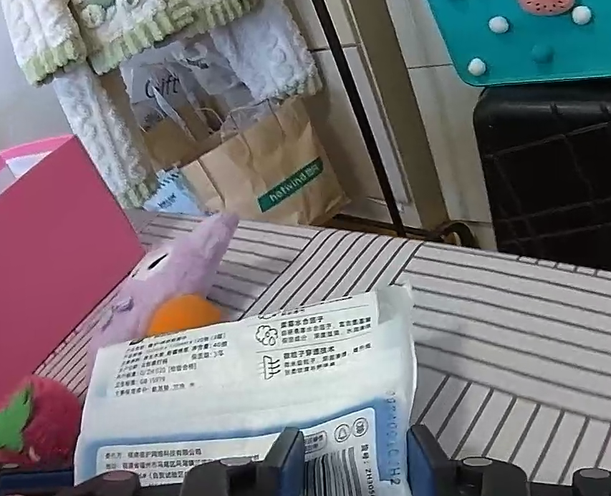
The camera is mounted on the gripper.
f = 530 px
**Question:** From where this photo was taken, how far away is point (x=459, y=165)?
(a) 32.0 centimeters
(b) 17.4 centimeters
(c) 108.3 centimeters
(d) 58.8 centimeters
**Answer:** (c)

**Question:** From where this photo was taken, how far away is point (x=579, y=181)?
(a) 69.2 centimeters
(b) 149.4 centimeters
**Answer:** (a)

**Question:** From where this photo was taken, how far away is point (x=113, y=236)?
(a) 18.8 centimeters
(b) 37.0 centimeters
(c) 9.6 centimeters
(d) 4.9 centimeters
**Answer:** (b)

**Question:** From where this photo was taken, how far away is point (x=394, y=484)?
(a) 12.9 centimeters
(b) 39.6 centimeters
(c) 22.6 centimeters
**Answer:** (a)

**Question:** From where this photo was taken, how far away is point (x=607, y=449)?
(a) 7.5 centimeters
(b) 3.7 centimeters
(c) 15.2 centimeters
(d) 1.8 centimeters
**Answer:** (c)

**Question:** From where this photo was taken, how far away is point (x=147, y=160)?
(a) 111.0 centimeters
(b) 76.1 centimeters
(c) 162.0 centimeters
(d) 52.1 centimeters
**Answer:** (a)

